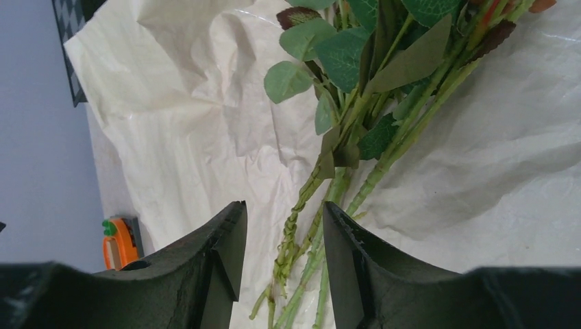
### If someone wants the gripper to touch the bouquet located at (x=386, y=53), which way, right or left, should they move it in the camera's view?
right

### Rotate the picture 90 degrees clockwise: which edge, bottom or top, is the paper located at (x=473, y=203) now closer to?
bottom

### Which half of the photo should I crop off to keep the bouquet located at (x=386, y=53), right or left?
left

